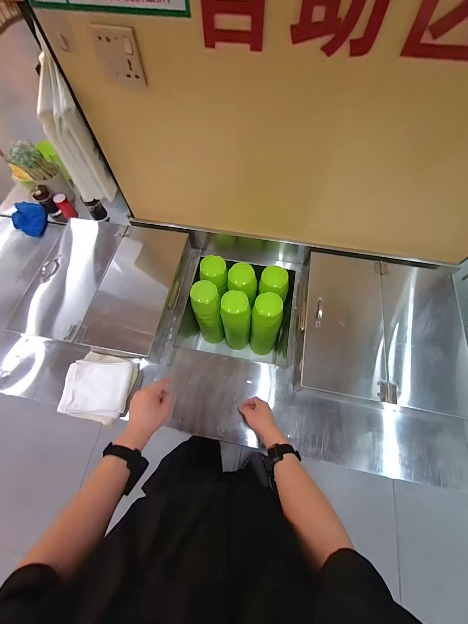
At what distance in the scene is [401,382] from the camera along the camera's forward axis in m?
1.567

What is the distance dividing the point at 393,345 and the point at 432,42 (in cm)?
165.1

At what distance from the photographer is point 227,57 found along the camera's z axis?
0.470 meters

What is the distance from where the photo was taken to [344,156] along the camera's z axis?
2.054ft

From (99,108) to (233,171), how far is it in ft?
1.144

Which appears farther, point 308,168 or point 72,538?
point 308,168

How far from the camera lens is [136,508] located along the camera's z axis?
17.26 inches

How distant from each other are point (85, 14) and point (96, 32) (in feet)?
0.083

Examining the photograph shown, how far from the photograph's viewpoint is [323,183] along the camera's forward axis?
2.325ft

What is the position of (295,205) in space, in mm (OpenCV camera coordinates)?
(189, -328, 777)

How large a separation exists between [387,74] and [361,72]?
4.6 cm

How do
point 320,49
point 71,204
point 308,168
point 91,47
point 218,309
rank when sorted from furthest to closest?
point 71,204 → point 218,309 → point 308,168 → point 91,47 → point 320,49

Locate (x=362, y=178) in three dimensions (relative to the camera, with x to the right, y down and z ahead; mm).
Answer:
(336, -350, 659)

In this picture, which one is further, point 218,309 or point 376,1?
point 218,309

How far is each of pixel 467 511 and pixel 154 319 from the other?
1.864 m

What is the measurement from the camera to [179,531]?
0.346m

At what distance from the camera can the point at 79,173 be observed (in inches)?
27.11

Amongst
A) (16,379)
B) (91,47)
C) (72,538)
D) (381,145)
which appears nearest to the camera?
(72,538)

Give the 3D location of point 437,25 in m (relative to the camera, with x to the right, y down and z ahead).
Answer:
(0.311, -0.438, 0.385)

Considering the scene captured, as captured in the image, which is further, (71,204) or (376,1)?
(71,204)

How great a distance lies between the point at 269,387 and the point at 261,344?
0.298 metres

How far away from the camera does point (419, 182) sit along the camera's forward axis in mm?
619

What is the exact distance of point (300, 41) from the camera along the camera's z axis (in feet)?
1.400
